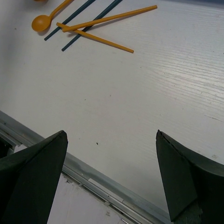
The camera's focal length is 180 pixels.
Prompt: lateral offset of the loose spoon located at (x=42, y=22) from the gripper fingers? (in millimeters)
Response: 169 mm left

Prompt: Still short of the loose spoon located at (x=42, y=22) after the jaws advance 600 mm straight ahead?
Response: no

